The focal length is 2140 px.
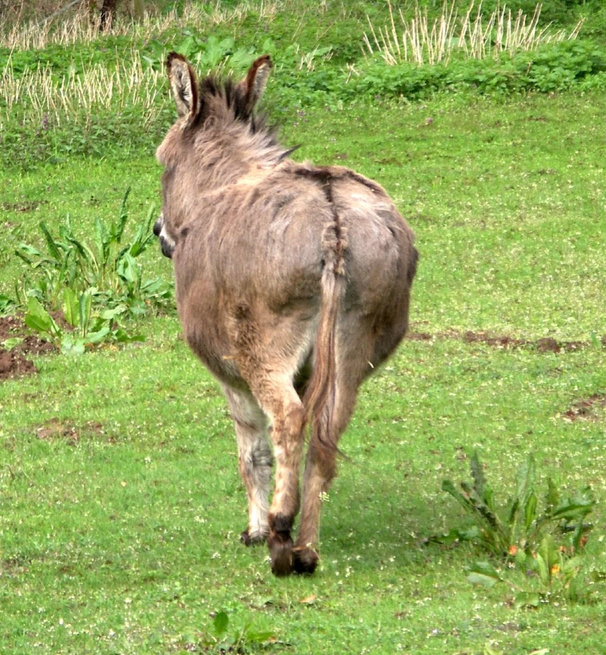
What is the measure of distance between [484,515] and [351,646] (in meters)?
2.40

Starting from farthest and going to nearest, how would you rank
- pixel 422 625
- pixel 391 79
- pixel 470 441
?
pixel 391 79, pixel 470 441, pixel 422 625

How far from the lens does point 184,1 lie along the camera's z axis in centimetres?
6234

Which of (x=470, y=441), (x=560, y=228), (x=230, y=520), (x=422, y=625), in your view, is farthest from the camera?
(x=560, y=228)

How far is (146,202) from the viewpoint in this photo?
30922 mm

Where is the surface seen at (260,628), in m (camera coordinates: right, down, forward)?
(-0.18, 1.30, 9.29)

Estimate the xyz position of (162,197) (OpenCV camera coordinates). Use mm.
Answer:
(-894, -825, 13656)

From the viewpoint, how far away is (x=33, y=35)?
4866cm

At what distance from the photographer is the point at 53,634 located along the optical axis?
955 centimetres

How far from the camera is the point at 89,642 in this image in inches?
364

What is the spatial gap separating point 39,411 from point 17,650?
868cm

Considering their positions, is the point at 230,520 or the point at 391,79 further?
the point at 391,79

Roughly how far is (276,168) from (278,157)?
0.63 m

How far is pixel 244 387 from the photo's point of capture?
11.5 meters

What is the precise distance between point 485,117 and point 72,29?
17026mm

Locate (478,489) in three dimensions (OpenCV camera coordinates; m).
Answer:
(0.92, 0.85, 11.27)

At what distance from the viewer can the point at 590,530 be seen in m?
10.9

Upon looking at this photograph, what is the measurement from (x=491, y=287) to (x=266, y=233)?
43.6 ft

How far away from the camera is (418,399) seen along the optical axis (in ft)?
57.7

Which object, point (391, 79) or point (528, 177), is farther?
point (391, 79)

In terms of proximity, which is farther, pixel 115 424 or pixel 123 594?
pixel 115 424

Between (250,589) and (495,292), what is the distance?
43.6 feet

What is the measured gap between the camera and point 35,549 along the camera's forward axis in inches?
481
